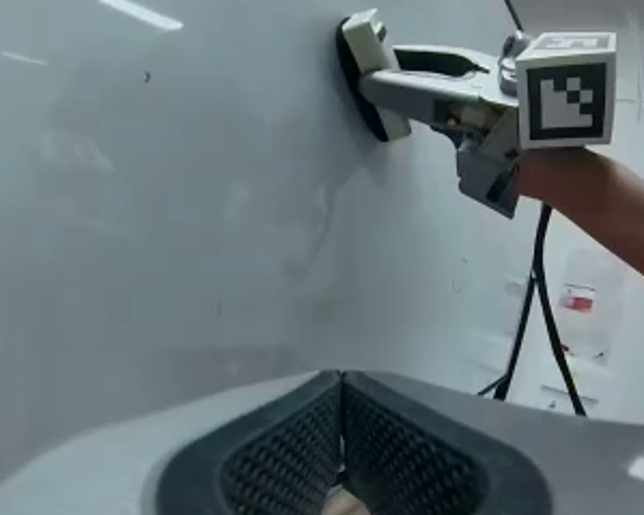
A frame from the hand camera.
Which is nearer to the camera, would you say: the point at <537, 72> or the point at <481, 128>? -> When the point at <537, 72> and the point at <481, 128> are compared by distance to the camera, the closer is the point at <537, 72>.
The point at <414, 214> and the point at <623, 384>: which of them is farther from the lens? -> Out of the point at <414, 214> and the point at <623, 384>, the one further from the camera is the point at <623, 384>.
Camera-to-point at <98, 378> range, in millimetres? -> Relative to the camera, the point at <98, 378> sits at a depth of 185 mm.
